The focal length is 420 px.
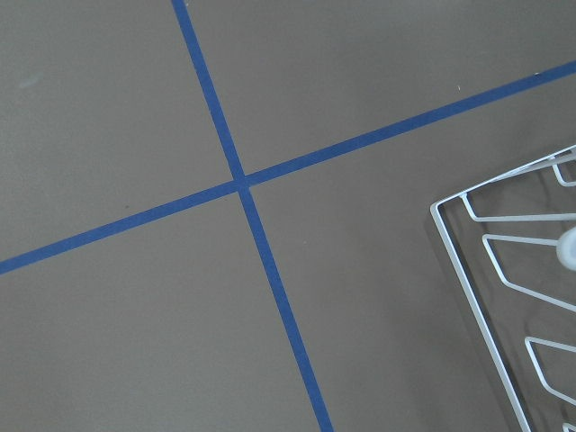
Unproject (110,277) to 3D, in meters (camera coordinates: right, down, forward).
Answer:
(-0.150, 0.051, 0.353)

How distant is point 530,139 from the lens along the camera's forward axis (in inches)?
13.84

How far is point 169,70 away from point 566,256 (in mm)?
318

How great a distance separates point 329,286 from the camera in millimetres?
350

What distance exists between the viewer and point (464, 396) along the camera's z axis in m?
0.345

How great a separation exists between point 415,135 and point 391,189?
0.050m

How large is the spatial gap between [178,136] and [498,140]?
0.887ft

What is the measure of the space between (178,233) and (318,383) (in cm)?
17.2

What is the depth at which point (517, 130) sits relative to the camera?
352 mm

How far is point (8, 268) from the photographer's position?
1.160 feet

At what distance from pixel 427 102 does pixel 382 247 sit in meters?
0.129

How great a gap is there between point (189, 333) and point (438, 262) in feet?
0.712

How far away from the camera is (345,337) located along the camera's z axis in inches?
13.72

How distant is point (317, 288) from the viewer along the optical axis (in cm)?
35.0

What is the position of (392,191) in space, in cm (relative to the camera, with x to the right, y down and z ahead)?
(8.8, -2.2, 35.2)

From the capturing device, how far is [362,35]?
35.6 centimetres

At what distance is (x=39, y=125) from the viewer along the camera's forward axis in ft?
1.175

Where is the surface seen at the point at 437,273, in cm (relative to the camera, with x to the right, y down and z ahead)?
(12.5, 4.6, 34.9)
